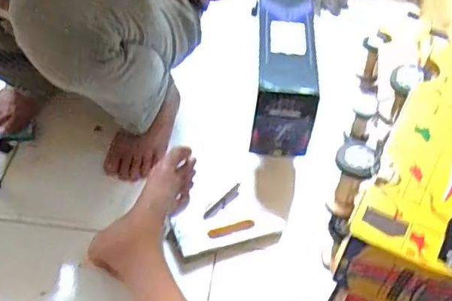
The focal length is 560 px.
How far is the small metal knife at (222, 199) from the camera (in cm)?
97.4
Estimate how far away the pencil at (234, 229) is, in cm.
94.3
